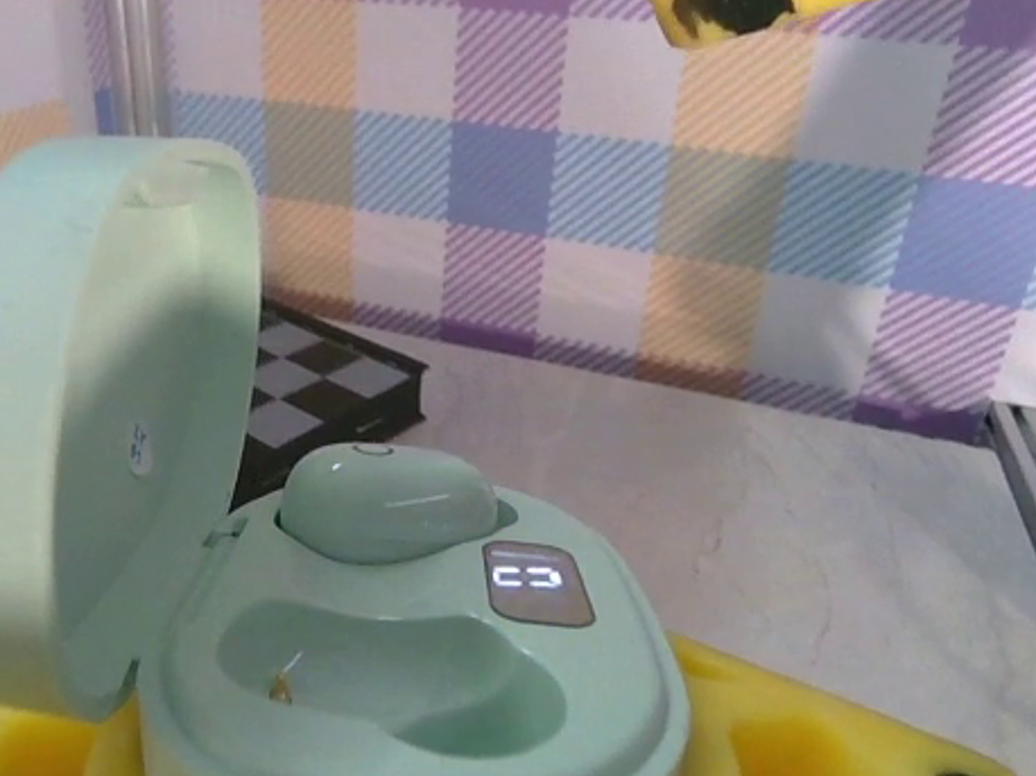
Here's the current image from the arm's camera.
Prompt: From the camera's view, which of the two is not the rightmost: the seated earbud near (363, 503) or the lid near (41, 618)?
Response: The lid

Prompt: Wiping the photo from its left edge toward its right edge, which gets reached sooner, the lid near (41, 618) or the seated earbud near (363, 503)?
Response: The lid

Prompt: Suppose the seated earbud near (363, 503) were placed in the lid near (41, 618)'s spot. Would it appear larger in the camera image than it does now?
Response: Yes

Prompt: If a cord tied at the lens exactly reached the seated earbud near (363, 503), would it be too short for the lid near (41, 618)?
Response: No

